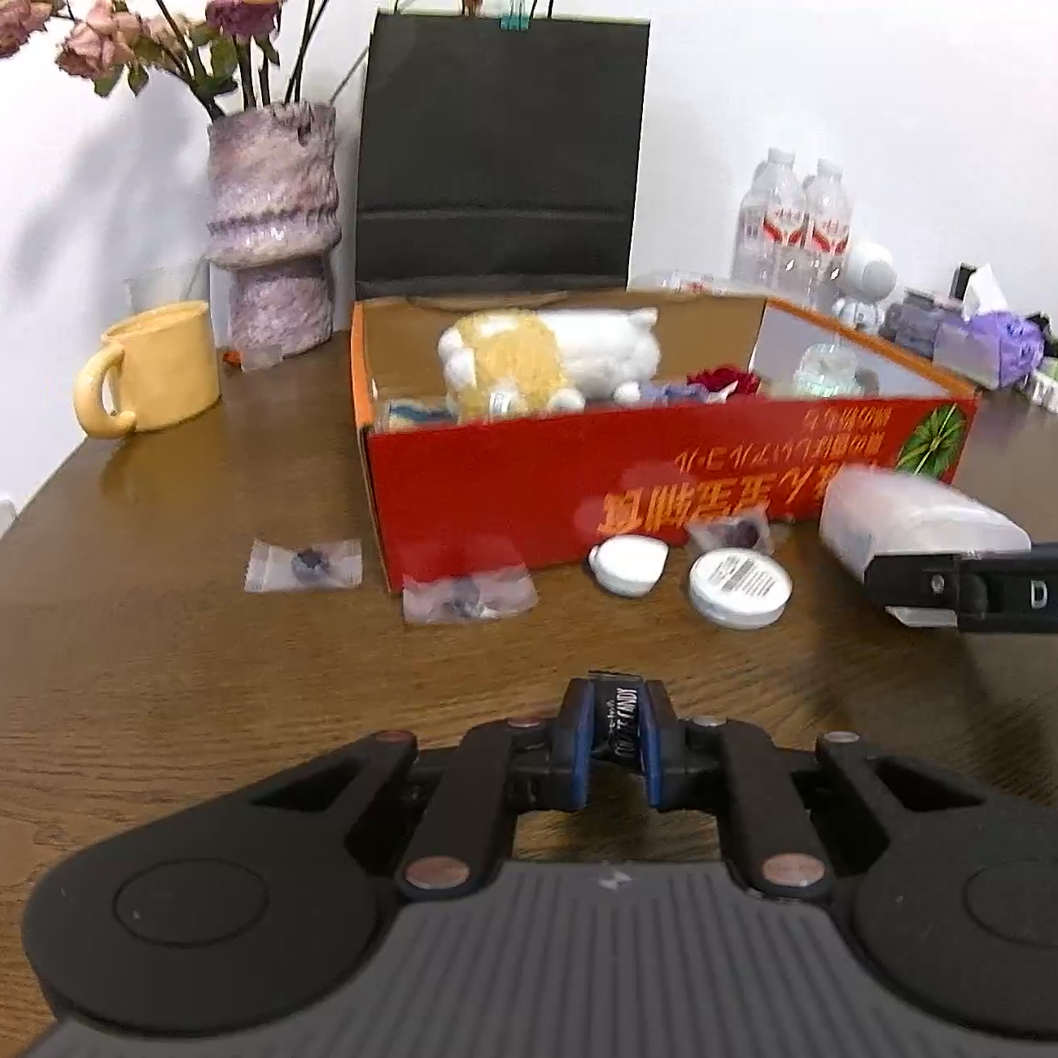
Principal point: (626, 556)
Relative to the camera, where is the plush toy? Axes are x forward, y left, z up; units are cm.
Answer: (26.9, 3.5, 8.4)
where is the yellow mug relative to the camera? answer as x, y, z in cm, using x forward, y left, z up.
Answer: (33.1, 33.2, 12.1)
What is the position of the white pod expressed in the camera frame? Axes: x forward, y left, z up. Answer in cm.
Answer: (24.0, -0.3, -0.6)
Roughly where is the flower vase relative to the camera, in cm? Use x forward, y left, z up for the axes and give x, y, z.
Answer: (41.4, 29.8, 26.6)
